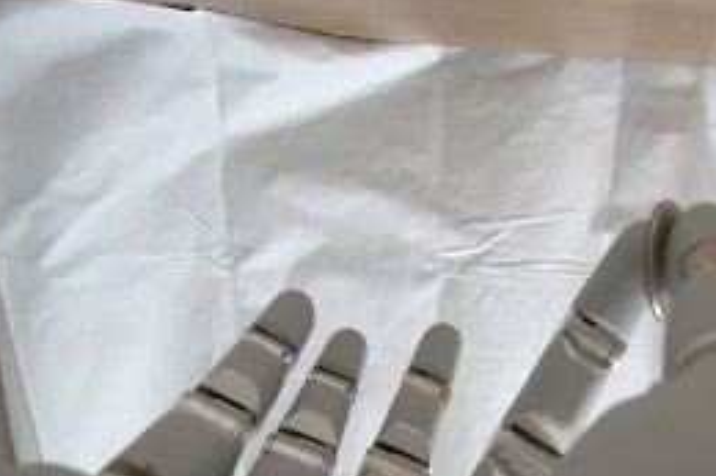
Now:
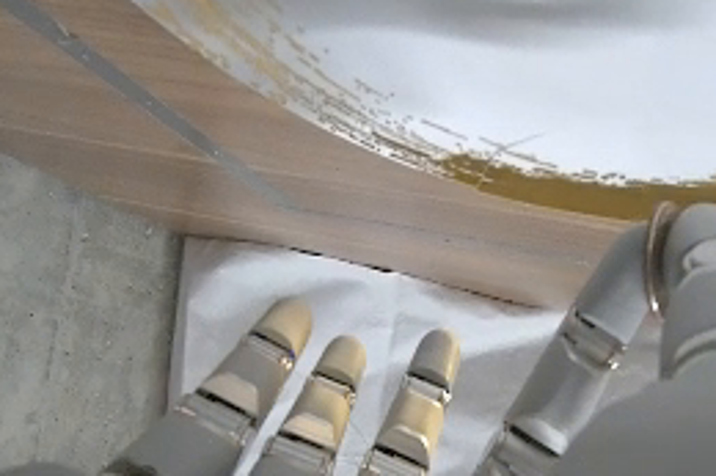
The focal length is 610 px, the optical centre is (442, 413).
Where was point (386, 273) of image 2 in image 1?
[190, 12]
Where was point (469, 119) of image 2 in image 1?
out of view
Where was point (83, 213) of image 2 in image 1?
out of view
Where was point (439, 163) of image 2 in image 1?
out of view
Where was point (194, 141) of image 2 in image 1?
out of view
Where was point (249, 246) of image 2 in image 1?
out of view
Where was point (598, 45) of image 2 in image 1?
out of view
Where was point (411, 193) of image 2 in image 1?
out of view
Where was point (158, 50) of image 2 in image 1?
out of view
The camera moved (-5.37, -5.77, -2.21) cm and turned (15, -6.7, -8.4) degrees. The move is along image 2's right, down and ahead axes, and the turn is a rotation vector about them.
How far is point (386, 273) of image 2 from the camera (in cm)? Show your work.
Match in image 1: (190, 12)
Lens distortion: small, but non-square pixels can throw off triangulation
Depth by eye ≈ 64.1 cm
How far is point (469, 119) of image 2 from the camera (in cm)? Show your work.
Match in image 1: out of view, so can't triangulate
Depth by eye ≈ 20.8 cm
